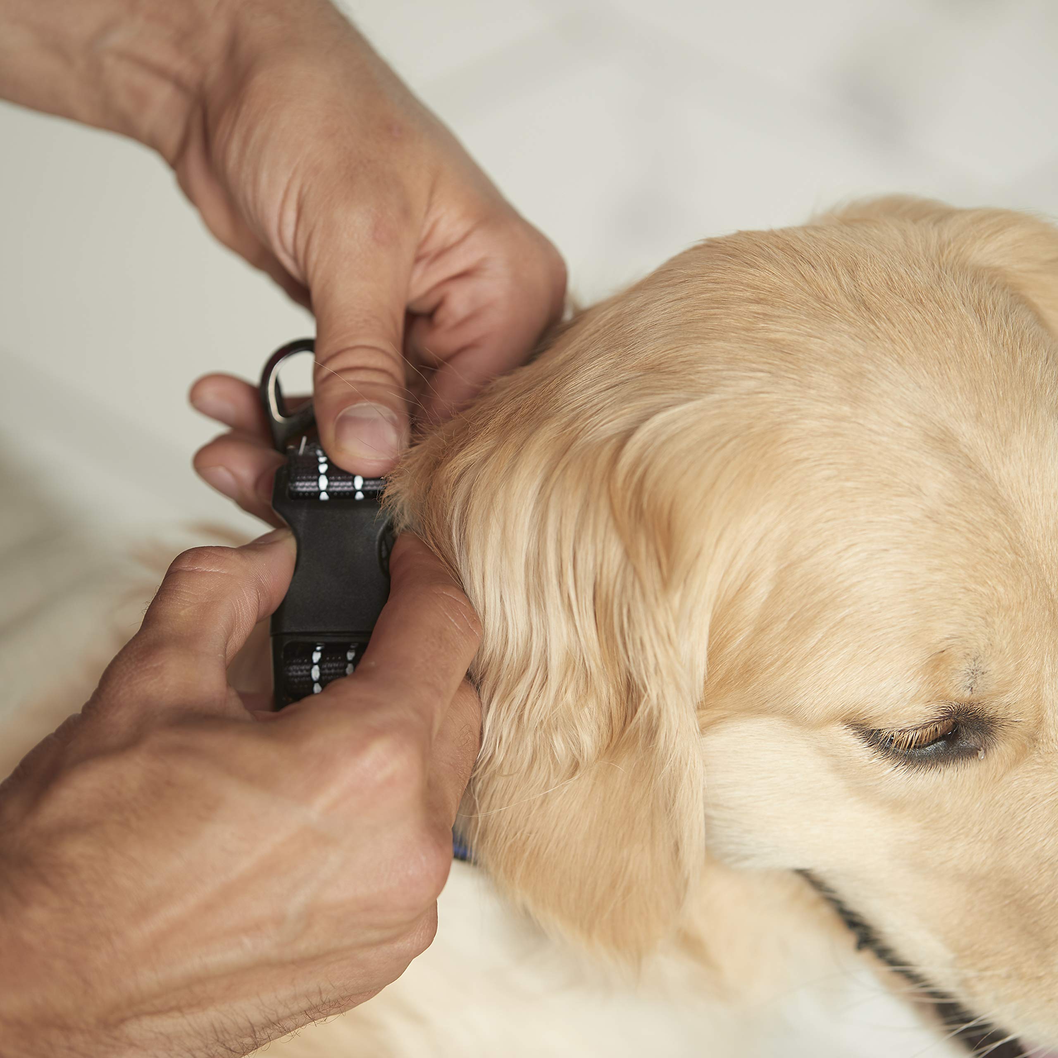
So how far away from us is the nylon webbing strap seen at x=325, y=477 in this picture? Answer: 38.6 centimeters
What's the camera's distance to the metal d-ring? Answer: 41.8 centimeters
